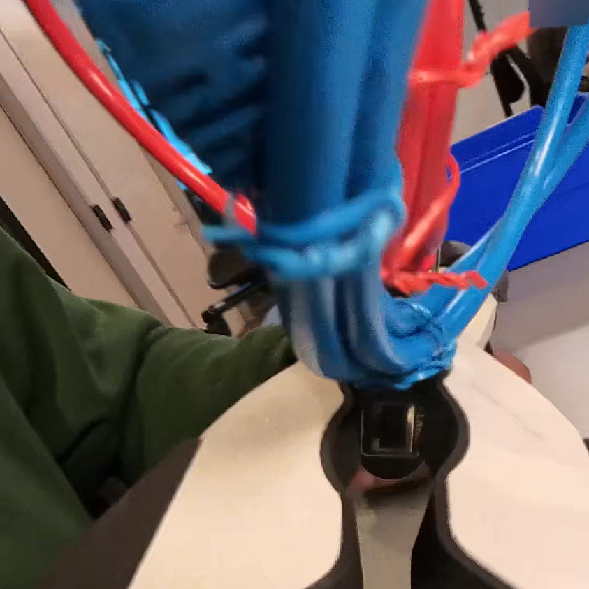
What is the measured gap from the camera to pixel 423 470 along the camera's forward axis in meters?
0.293

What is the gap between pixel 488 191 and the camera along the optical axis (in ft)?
1.530

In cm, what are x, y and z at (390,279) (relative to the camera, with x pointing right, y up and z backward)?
(1.7, 0.2, -9.7)

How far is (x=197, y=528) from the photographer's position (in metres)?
0.078

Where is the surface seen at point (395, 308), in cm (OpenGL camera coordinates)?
(1.7, -0.3, -9.1)

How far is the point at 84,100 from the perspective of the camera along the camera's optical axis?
13.170 ft

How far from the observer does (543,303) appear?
1.360 ft

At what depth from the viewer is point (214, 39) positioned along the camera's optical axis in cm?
5.8

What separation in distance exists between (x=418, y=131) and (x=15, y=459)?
340 millimetres

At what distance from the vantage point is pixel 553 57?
3.535m

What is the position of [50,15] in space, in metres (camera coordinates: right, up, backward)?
(-0.041, 0.048, -0.120)

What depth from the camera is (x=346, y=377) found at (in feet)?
0.316

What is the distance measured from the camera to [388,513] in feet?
0.920

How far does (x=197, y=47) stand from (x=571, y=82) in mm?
112
